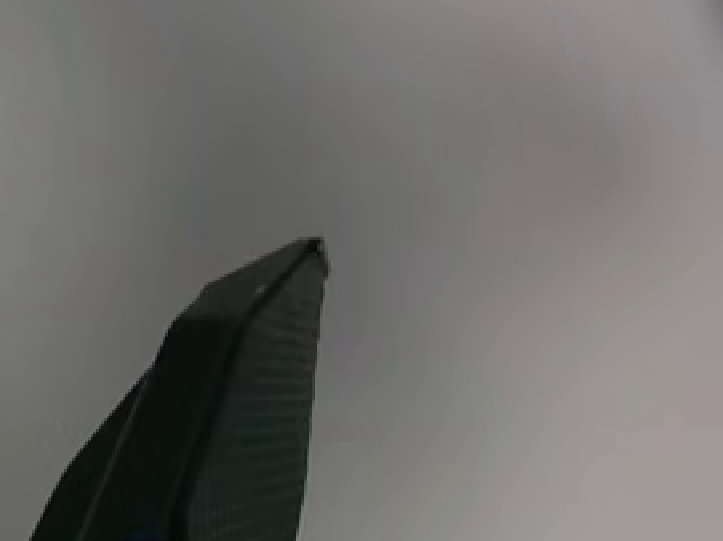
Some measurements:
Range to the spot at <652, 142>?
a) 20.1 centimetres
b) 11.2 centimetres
a) 20.1 centimetres
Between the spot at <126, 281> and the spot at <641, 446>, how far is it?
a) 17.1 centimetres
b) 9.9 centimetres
b) 9.9 centimetres
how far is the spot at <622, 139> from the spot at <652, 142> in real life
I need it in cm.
0.6 centimetres
